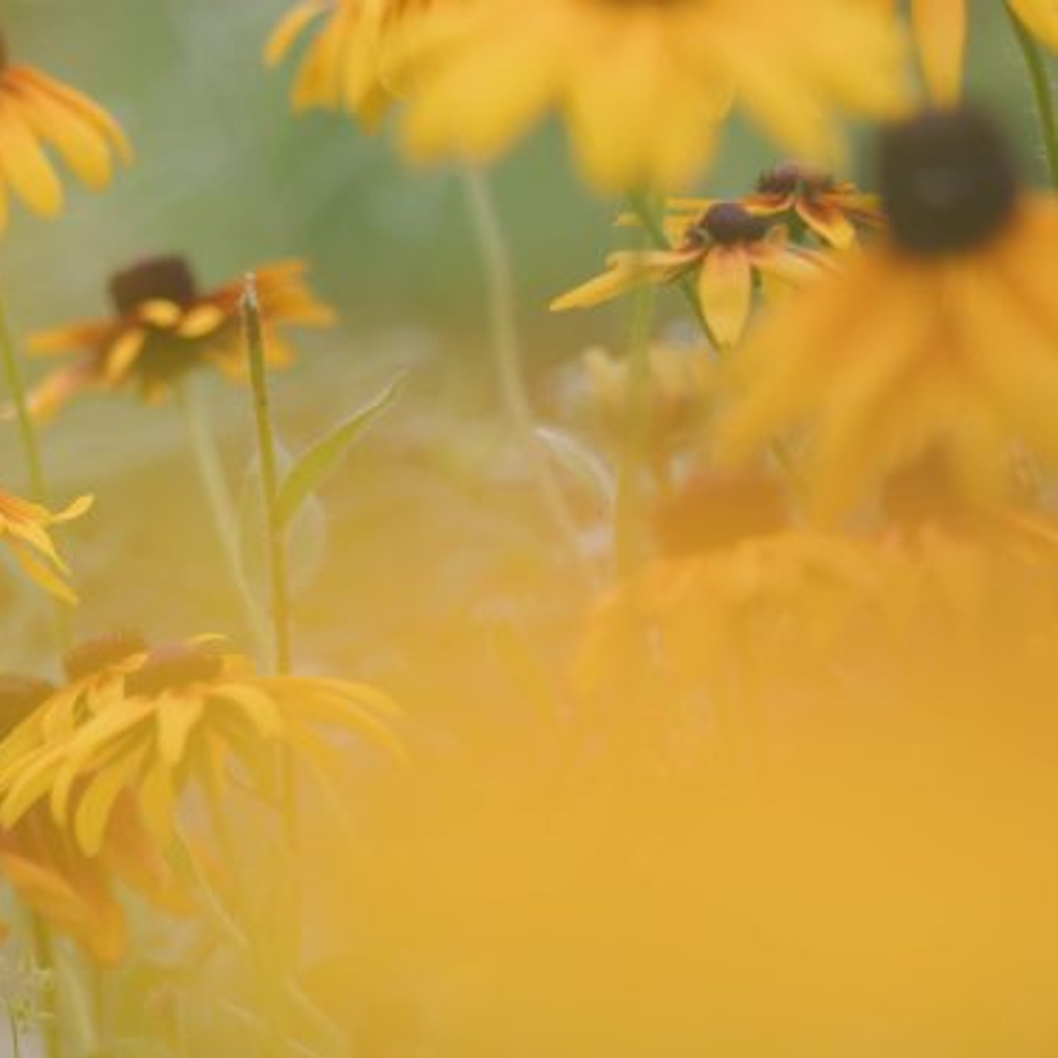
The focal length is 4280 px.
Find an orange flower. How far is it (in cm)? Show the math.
Position in the image: (170, 331)
Opposite edges: (29, 393), (311, 292)
Size in the image = √((311 − 29)² + (393 − 292)²) = 300 px
Actual size ≈ 6.8 cm
Distance = focal length × actual size ÷ size in the image = 4280 × 6.8 ÷ 300 = 97.0 cm
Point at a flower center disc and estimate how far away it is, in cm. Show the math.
Position in the image: (946, 181)
Opposite edges: (946, 114), (949, 252)
Size in the image = √((949 − 946)² + (252 − 114)²) = 138 px
Actual size ≈ 1.8 cm
Distance = focal length × actual size ÷ size in the image = 4280 × 1.8 ÷ 138 = 55.8 cm
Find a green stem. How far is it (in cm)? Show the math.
Position in the image: (514, 362)
Opposite edges: (466, 170), (591, 585)
Size in the image = √((591 − 466)² + (585 − 170)²) = 433 px
Actual size ≈ 10.6 cm
Distance = focal length × actual size ÷ size in the image = 4280 × 10.6 ÷ 433 = 104.8 cm
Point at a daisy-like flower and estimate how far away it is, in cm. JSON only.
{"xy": [179, 740], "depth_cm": 63.2}
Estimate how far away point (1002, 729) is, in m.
0.621
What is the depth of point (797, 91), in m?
0.529
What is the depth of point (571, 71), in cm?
53.7
